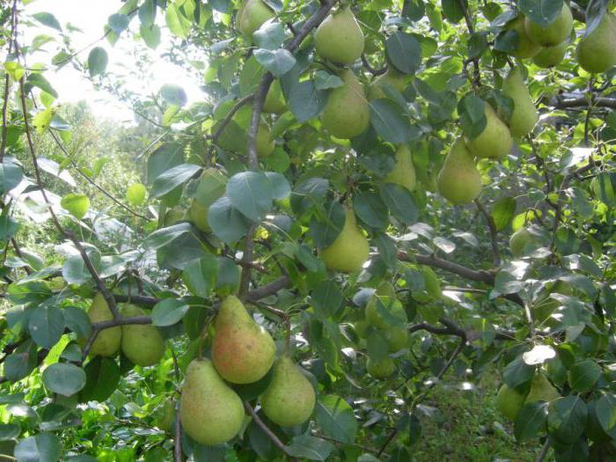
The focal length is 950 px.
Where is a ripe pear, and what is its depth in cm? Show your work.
Pixel: (209, 406)
Endpoints: (194, 359), (221, 443)
Apparent span = sqrt((221 - 194)**2 + (443 - 359)**2) = 88 px
Physical span ~ 9.0 cm
Distance from the camera = focal length * physical span / apparent span = 950 * 9.0 / 88 = 97.2 cm
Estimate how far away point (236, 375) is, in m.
0.963
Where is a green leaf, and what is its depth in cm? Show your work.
Pixel: (336, 418)
Endpoints: (321, 396), (352, 443)
Apparent span = sqrt((352 - 321)**2 + (443 - 396)**2) = 56 px
Physical span ~ 6.5 cm
Distance from the camera = focal length * physical span / apparent span = 950 * 6.5 / 56 = 110.3 cm
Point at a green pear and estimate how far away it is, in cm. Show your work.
Pixel: (240, 344)
Endpoints: (226, 297), (252, 382)
Apparent span = sqrt((252 - 226)**2 + (382 - 297)**2) = 89 px
Physical span ~ 9.0 cm
Distance from the camera = focal length * physical span / apparent span = 950 * 9.0 / 89 = 96.1 cm
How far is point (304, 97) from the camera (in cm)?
107.2
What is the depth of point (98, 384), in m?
1.168
